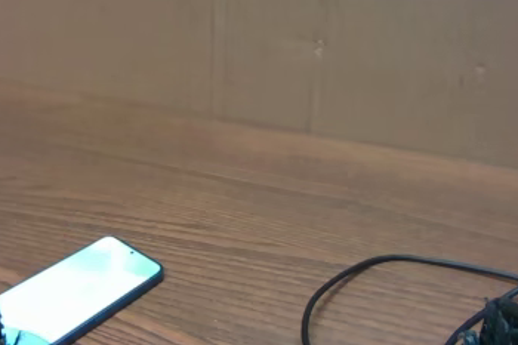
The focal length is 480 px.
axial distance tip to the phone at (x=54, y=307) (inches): 7.5
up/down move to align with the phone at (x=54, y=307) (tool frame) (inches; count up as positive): -7.0
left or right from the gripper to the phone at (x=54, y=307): left
